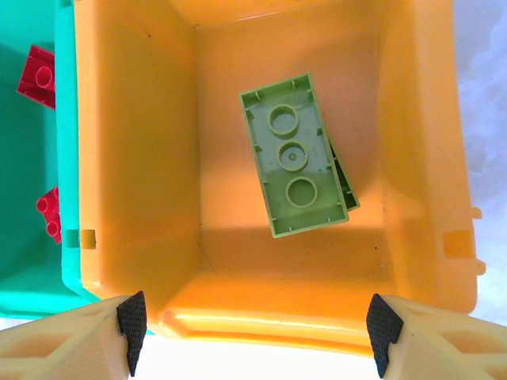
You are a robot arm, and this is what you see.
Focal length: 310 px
If the gripper is at the image centre, which way, right or left, must it move in the image to get away from the red lego @ 36,86?

right

Suppose the planner flips the frame vertically. Which side, left or right, holds the red lego @ 36,86?

left

